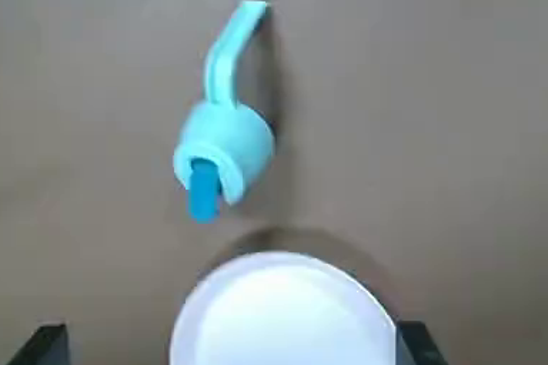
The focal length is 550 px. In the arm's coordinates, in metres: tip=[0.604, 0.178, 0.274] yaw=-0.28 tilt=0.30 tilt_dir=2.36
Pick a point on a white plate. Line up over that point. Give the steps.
White plate: at (283, 345)
Spot straight below the gripper: (352, 216)
Offset right in the image ~ -0.054 m
Offset up in the image ~ -0.100 m
Image right, in the arm's axes = (cos(yaw), sin(yaw)) = (cos(-0.28), sin(-0.28)) = (0.961, -0.276)
Image up, in the arm's axes = (-sin(yaw), cos(yaw)) = (0.276, 0.961)
Move = offset right * image right + offset up * image up = -0.054 * (0.961, -0.276) + (-0.100) * (0.276, 0.961) = (-0.079, -0.081) m
Goal = tip + move = (0.604, 0.178) + (-0.079, -0.081) = (0.525, 0.097) m
Length of the move = sqrt((-0.079)**2 + (-0.081)**2) = 0.113 m
Lined up already (within 0.02 m)? 0.113 >= 0.02, so no
